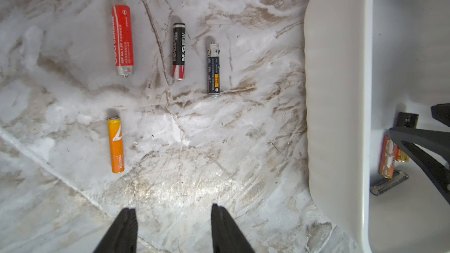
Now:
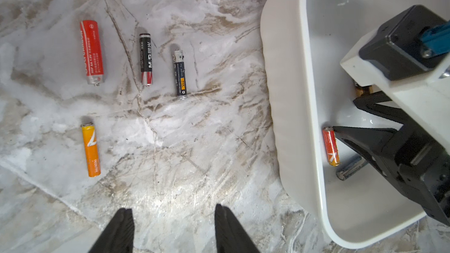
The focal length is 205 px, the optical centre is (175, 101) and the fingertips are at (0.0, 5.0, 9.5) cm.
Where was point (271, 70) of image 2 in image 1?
[312, 71]
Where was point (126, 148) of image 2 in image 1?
[151, 145]
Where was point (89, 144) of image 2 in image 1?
[115, 139]
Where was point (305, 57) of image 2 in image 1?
[364, 55]
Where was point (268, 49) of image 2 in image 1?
[310, 47]
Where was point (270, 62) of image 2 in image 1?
[311, 62]
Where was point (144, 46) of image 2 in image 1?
[178, 37]
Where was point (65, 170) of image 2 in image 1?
[88, 164]
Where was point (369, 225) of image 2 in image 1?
[412, 247]
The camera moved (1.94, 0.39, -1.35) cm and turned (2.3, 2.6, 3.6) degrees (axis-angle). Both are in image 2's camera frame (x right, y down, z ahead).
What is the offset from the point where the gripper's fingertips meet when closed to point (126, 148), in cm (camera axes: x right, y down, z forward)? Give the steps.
Same point in image 1: (151, 145)
Lens distortion: small
Corrected for the turn = (151, 145) rotated by (-2.3, -2.6, -3.6) degrees = (144, 156)
Shift in x = 144 - 126 = 18 px
Pixels from centre = 144 - 175 = -31 px
Depth = (focal length * move right - pixels from centre * move ahead) / shift = (205 * 1.94 - (-31) * (-1.35)) / 18 = (397.7 - 41.85) / 18 = 355.85 / 18 = 19.8 cm
Right of the camera ≈ -4.7 cm
Down from the camera ≈ 4.2 cm
Offset = (right, down, depth) - fingertips = (-4.7, 4.2, 19.8) - (0.0, 5.0, 9.5) = (-4.7, -0.8, 10.3) cm
Between the fingers? no
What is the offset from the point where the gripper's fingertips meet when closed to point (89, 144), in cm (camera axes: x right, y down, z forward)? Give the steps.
Same point in image 1: (115, 139)
Lens distortion: small
Corrected for the turn = (115, 139) rotated by (-2.3, -2.6, -3.6) degrees = (107, 152)
Shift in x = 107 - 89 = 18 px
Pixels from centre = 107 - 175 = -68 px
Depth = (focal length * move right - pixels from centre * move ahead) / shift = (205 * 1.94 - (-68) * (-1.35)) / 18 = (397.7 - 91.8) / 18 = 305.9 / 18 = 17.0 cm
Right of the camera ≈ -7.1 cm
Down from the camera ≈ 3.3 cm
Offset = (right, down, depth) - fingertips = (-7.1, 3.3, 17.0) - (0.0, 5.0, 9.5) = (-7.1, -1.7, 7.5) cm
Between the fingers? no
